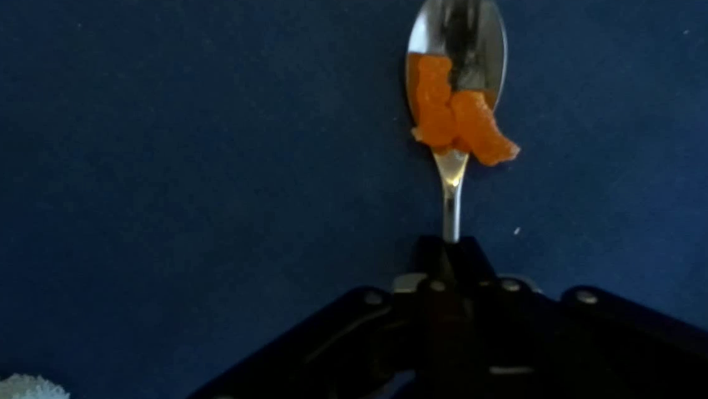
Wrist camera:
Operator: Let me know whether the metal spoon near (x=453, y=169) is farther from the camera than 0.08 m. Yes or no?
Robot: Yes.
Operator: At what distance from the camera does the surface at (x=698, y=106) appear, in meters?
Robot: About 0.168 m.
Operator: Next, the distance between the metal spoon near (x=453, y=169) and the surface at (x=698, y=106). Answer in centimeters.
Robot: About 9.6 cm.
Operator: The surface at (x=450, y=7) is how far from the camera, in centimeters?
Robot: About 15.5 cm.
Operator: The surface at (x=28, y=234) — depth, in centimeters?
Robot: About 16.2 cm.
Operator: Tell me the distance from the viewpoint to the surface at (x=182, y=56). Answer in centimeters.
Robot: About 15.8 cm.
